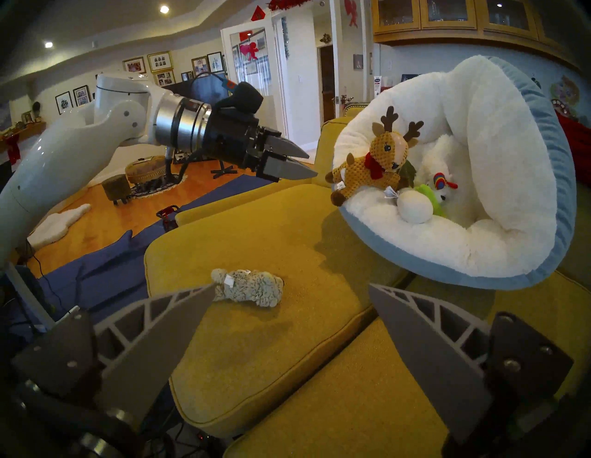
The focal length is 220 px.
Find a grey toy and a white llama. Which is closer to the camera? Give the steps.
Grey toy: pixel (249, 288), depth ≈ 37.2 cm
White llama: pixel (443, 191), depth ≈ 42.8 cm
Comparison: 37.2 < 42.8
Closer to the camera: grey toy
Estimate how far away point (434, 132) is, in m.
0.515
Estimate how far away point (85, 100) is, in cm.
323.6
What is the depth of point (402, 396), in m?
0.246
